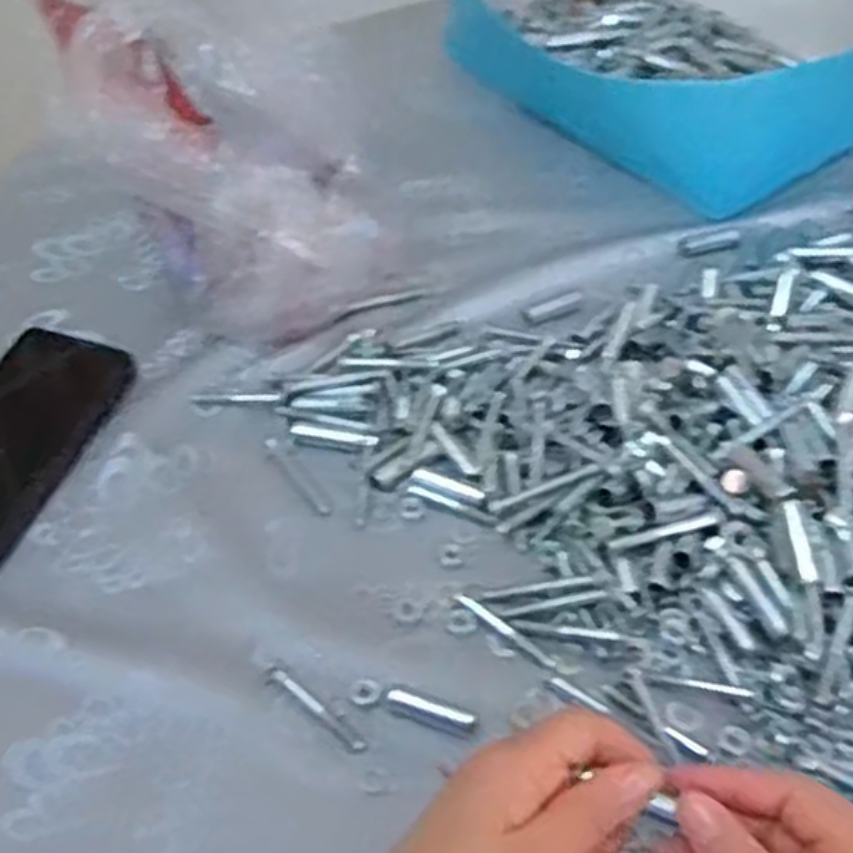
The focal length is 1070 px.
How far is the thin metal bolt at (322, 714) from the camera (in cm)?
47.7
